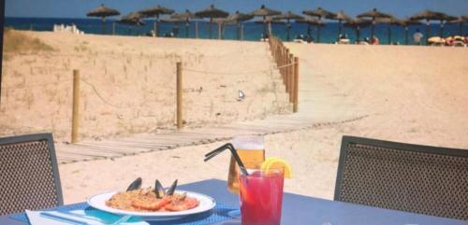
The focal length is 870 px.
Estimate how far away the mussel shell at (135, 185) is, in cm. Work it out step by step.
Edge pixels: (127, 191), (141, 178)
True size ≈ 3.7 cm
Apparent size = √((141 − 127)² + (191 − 178)²) = 19 px
Depth = focal length × true size / apparent size = 870 × 3.7 / 19 = 169.4 cm
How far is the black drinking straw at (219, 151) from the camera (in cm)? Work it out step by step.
Edge pixels: (203, 159), (248, 174)
True size ≈ 8.2 cm
Apparent size = √((248 − 203)² + (174 − 159)²) = 47 px
Depth = focal length × true size / apparent size = 870 × 8.2 / 47 = 151.8 cm
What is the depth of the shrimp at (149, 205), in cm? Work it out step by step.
Edge pixels: (131, 204), (170, 201)
True size ≈ 6.7 cm
Apparent size = √((170 − 131)² + (204 − 201)²) = 39 px
Depth = focal length × true size / apparent size = 870 × 6.7 / 39 = 149.5 cm
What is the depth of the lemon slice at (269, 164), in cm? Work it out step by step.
Edge pixels: (274, 157), (262, 169)
True size ≈ 3.0 cm
Apparent size = √((274 − 262)² + (169 − 157)²) = 17 px
Depth = focal length × true size / apparent size = 870 × 3.0 / 17 = 153.5 cm
